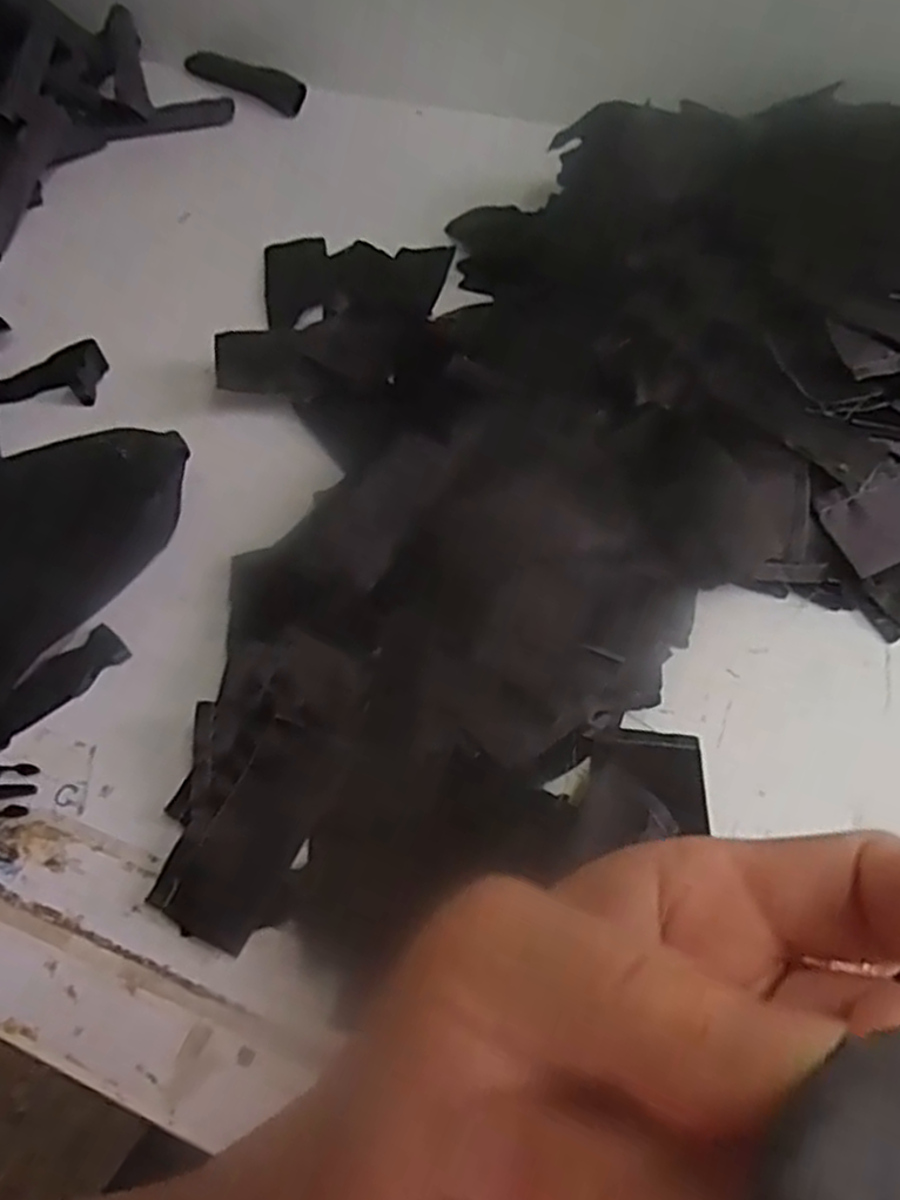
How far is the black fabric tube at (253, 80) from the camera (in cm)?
88.5
